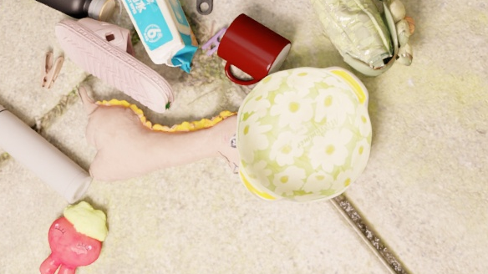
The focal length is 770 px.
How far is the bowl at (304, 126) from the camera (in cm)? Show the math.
Endpoints: (236, 135), (372, 135)
Actual size ≈ 19.3 cm
Size in the image = 372 - 236 = 136 px
Depth = focal length * actual size / size in the image = 770 * 19.3 / 136 = 109.3 cm
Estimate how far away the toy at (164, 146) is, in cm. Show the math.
Endpoints: (85, 134), (236, 126)
Actual size ≈ 22.6 cm
Size in the image = sqrt((236 - 85)^2 + (134 - 126)^2) = 151 px
Depth = focal length * actual size / size in the image = 770 * 22.6 / 151 = 115.2 cm
